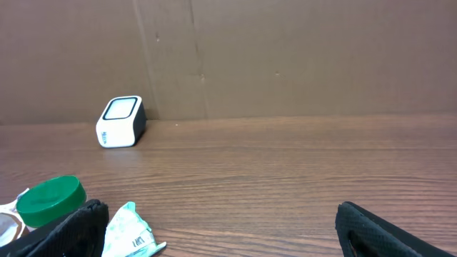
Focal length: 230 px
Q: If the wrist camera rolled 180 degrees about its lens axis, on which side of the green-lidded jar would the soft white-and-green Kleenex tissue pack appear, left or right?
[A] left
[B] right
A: [A]
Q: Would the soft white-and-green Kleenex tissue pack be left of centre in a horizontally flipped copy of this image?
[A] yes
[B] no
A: [B]
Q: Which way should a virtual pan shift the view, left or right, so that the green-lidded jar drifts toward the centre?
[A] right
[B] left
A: [B]
